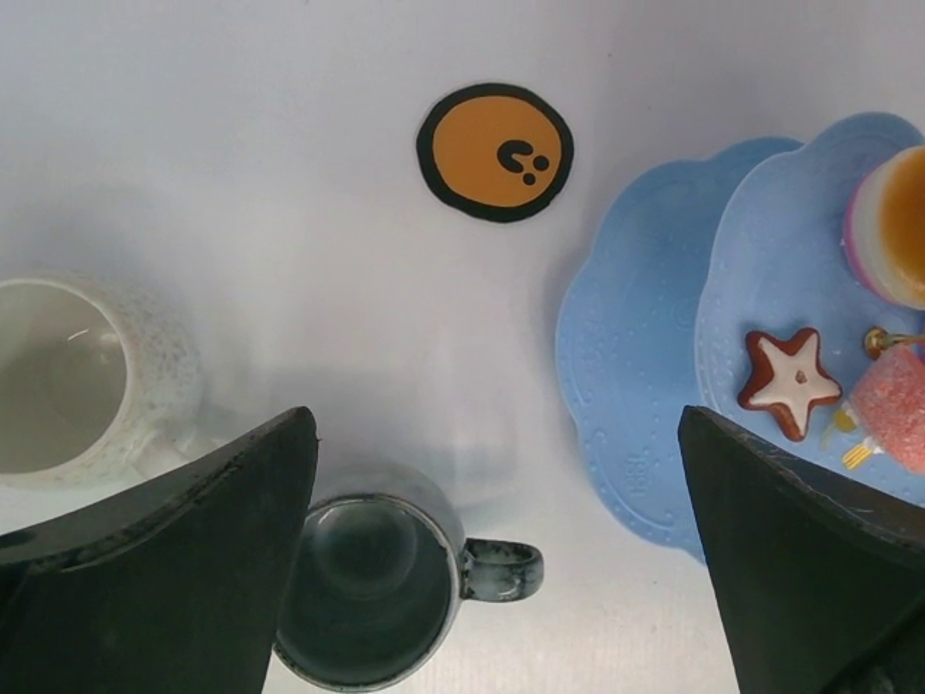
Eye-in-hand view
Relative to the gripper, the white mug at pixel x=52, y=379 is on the left.
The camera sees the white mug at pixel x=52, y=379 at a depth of 30 cm.
